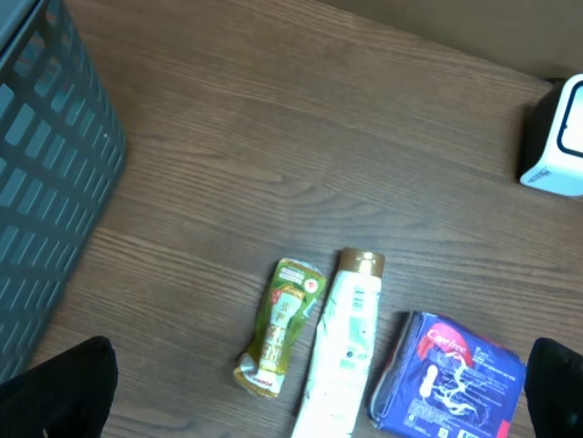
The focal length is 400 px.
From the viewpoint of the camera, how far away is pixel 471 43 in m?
0.521

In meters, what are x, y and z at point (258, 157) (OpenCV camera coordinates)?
(-0.040, -0.074, 0.482)

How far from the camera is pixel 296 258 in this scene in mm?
457

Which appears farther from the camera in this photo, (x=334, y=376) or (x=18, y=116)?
(x=334, y=376)

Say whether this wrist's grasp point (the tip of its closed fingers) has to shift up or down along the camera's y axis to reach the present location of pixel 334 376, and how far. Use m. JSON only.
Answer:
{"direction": "down", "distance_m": 0.125}

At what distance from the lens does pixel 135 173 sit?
1.540 feet

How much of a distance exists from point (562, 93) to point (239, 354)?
0.469 m

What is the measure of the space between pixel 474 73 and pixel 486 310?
1.040ft

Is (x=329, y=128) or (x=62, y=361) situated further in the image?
(x=329, y=128)

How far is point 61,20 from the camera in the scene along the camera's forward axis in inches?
10.18

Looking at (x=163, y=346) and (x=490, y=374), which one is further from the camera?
(x=163, y=346)

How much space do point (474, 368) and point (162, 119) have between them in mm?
444

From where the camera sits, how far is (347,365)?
1.307 feet

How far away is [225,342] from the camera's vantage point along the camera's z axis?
1.421 ft

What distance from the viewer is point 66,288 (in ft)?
1.432

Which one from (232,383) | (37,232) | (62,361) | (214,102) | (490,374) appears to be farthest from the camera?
(214,102)

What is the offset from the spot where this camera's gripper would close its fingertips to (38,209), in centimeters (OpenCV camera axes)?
(-19.9, -4.1, 21.7)

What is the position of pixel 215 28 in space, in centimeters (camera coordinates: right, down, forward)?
(-9.8, -24.7, 51.8)

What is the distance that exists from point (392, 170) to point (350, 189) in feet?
0.198

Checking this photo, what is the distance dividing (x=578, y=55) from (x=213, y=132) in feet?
1.554

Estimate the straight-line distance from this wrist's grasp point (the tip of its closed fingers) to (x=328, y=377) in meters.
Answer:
0.330

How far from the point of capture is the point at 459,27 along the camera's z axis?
509 mm

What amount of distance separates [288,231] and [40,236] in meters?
0.240

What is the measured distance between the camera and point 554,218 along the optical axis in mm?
485

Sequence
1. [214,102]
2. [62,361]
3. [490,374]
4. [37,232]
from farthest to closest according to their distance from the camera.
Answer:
[214,102] > [490,374] > [37,232] > [62,361]

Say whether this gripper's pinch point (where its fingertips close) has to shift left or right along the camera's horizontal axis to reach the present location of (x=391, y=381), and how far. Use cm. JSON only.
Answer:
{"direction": "right", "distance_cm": 9.6}

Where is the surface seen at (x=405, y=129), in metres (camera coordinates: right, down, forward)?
(0.147, -0.115, 0.501)
